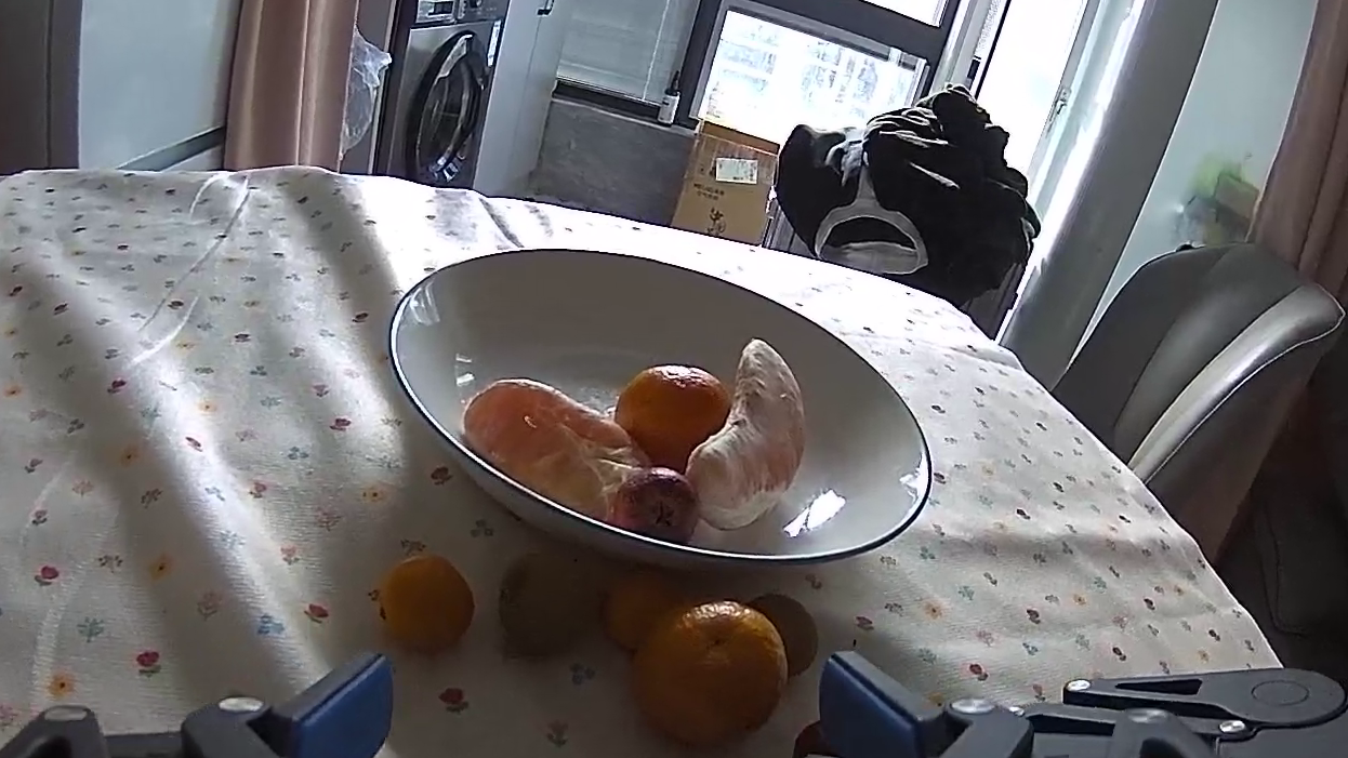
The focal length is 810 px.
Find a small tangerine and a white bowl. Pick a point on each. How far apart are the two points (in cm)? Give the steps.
Small tangerine: pixel (425, 601), depth ≈ 20.7 cm
White bowl: pixel (575, 315), depth ≈ 35.3 cm
Difference across the image ≈ 10.9 cm
Depth difference = 35.3 − 20.7 = 14.6 cm
Straight-line distance = √(difference across the image² + depth difference²) = √(10.9² + 14.6²) = 18.2 cm
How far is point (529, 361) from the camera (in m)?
0.331
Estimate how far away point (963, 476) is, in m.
0.360
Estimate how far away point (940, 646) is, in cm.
26.3
